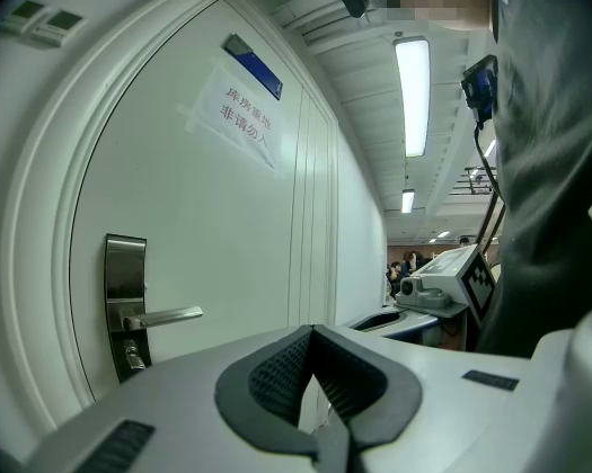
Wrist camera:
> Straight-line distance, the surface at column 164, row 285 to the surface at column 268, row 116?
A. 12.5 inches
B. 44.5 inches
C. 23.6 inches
C
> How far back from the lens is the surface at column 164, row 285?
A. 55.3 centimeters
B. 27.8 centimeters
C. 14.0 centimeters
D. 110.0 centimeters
B
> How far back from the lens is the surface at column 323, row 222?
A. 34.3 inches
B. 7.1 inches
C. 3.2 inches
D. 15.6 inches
A
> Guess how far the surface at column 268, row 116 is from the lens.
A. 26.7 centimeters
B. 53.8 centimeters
B
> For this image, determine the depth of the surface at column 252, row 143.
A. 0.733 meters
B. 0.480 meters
B
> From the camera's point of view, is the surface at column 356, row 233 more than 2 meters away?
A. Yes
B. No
B
